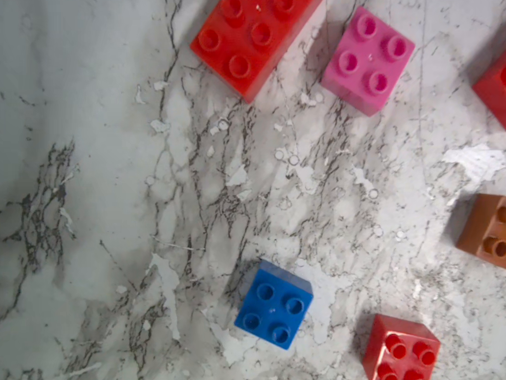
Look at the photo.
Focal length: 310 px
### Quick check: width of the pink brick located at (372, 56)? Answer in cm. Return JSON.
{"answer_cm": 3.1}

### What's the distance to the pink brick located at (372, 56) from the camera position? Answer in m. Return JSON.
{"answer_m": 0.139}

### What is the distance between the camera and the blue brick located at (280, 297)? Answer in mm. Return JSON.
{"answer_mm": 152}

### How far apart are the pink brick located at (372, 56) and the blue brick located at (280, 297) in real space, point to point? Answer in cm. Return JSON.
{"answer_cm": 11.2}

